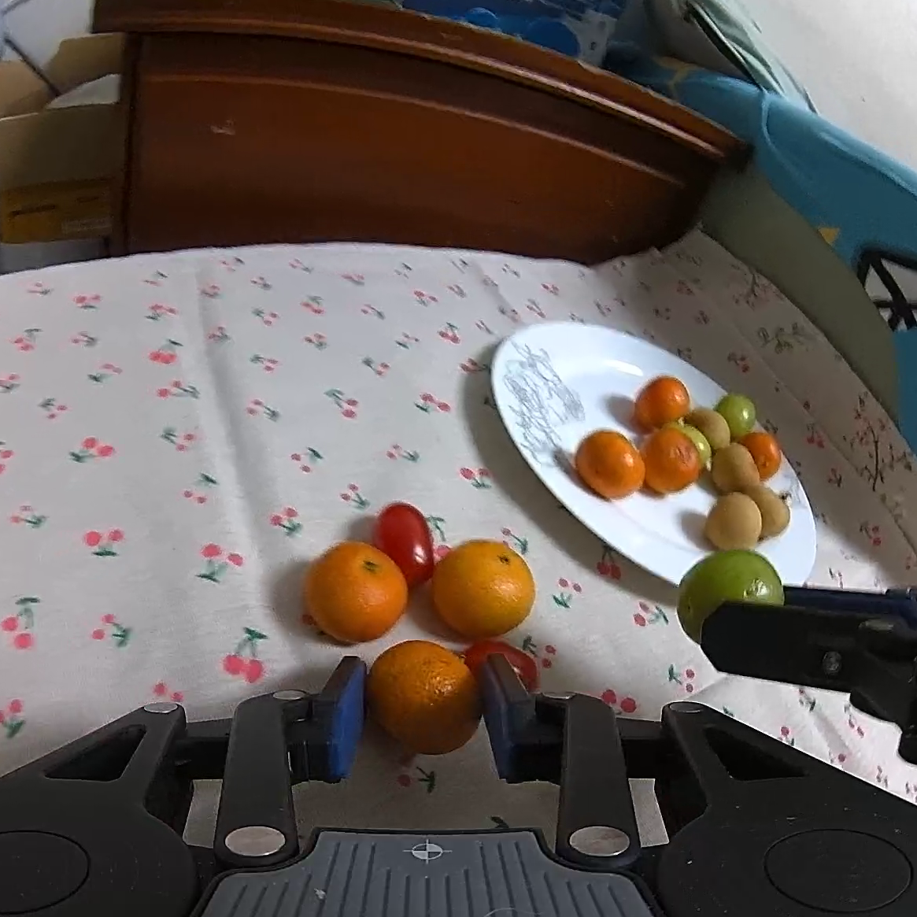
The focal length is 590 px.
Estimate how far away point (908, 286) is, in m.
0.26
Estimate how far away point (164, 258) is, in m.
0.29
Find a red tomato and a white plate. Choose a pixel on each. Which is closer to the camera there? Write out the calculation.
Red tomato: pixel (403, 533), depth ≈ 20.1 cm
White plate: pixel (565, 380), depth ≈ 31.4 cm
Depths: 20.1 < 31.4
Answer: red tomato
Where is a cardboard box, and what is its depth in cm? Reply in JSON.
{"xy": [57, 163], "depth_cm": 35.6}
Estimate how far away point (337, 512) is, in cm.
21.9
